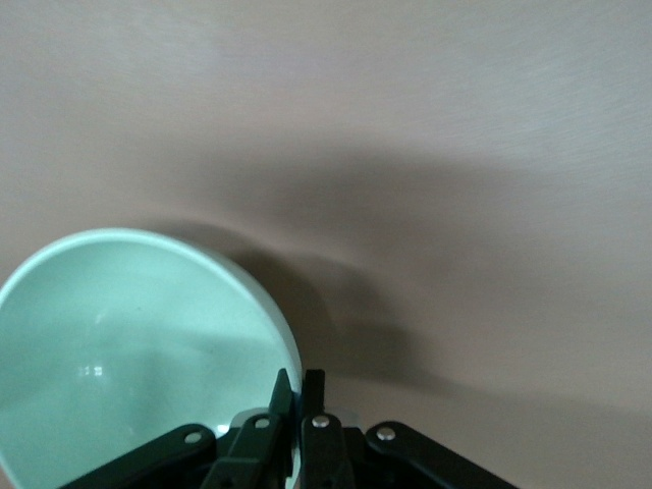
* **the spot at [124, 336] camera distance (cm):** 18.8
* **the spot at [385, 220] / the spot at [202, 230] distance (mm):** 91
